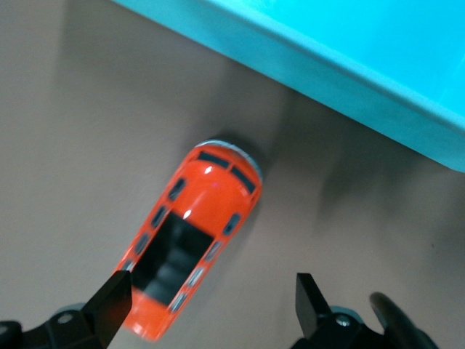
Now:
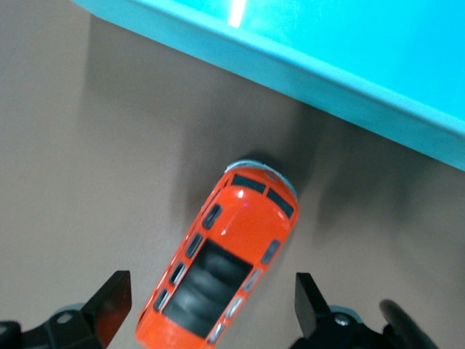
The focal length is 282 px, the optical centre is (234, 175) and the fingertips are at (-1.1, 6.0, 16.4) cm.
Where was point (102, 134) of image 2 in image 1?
[76, 103]
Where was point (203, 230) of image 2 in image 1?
[168, 202]
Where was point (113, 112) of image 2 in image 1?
[89, 80]
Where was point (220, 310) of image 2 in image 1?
[182, 279]
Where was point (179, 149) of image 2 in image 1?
[155, 122]
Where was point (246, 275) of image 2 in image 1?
[208, 246]
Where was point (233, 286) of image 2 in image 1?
[196, 257]
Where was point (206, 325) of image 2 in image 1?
[169, 293]
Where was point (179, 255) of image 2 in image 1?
[145, 227]
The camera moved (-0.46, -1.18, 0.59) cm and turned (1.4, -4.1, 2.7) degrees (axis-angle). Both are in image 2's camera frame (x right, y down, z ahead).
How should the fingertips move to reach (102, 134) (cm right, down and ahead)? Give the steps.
Match in image 1: (76, 103)
Lens distortion: small
Corrected for the turn = (76, 103) rotated by (-1.4, 4.1, -2.7) degrees = (99, 119)
Disparity in y = 119 - 134 = -15 px
Pixels from centre = 119 - 175 = -56 px
Depth = (focal length * move down - pixels from centre * move ahead) / disparity = (282 * (-1.18) - (-56) * 0.59) / (-15) = (-332.76 - (-33.04)) / (-15) = -299.72 / (-15) = 20.0 cm
Right of the camera = (x - centre x) * depth / focal length = (102 - 234) * 20.0 / 282 = -9.4 cm
Down from the camera = (y - centre y) * depth / focal length = (134 - 175) * 20.0 / 282 = -2.9 cm
Offset = (right, down, depth) - fingertips = (-9.4, -2.9, 20.0) - (-1.1, 6.0, 16.4) = (-8.3, -8.9, 3.6) cm
Between the fingers? no
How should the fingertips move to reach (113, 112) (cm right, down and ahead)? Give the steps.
Match in image 1: (89, 80)
Lens distortion: small
Corrected for the turn = (89, 80) rotated by (-1.4, 4.1, -2.7) degrees = (111, 97)
Disparity in y = 97 - 112 = -15 px
Pixels from centre = 97 - 175 = -78 px
Depth = (focal length * move down - pixels from centre * move ahead) / disparity = (282 * (-1.18) - (-78) * 0.59) / (-15) = (-332.76 - (-46.02)) / (-15) = -286.74 / (-15) = 19.1 cm
Right of the camera = (x - centre x) * depth / focal length = (113 - 234) * 19.1 / 282 = -8.2 cm
Down from the camera = (y - centre y) * depth / focal length = (112 - 175) * 19.1 / 282 = -4.3 cm
Offset = (right, down, depth) - fingertips = (-8.2, -4.3, 19.1) - (-1.1, 6.0, 16.4) = (-7.1, -10.3, 2.7) cm
Between the fingers? no
